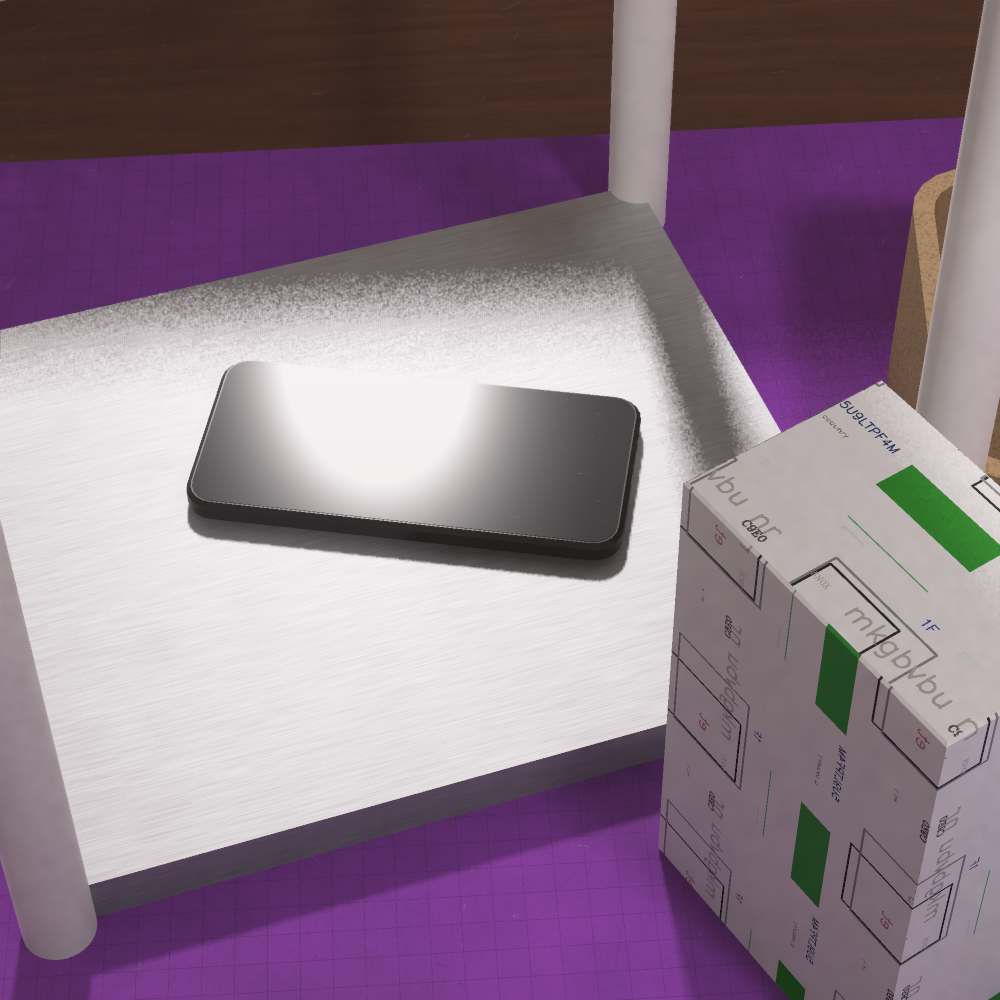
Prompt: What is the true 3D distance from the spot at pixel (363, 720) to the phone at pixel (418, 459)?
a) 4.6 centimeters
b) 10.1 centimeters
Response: b

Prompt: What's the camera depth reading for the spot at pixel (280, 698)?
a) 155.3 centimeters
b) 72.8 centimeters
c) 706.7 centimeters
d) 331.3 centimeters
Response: b

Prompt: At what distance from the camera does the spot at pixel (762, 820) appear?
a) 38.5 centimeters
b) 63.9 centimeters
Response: b

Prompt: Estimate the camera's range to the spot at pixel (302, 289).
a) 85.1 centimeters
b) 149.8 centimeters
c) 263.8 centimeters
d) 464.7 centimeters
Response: a

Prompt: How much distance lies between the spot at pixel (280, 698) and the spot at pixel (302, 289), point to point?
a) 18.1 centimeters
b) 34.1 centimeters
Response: a

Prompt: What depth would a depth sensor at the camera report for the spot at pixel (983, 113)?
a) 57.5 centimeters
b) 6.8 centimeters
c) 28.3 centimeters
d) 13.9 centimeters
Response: a

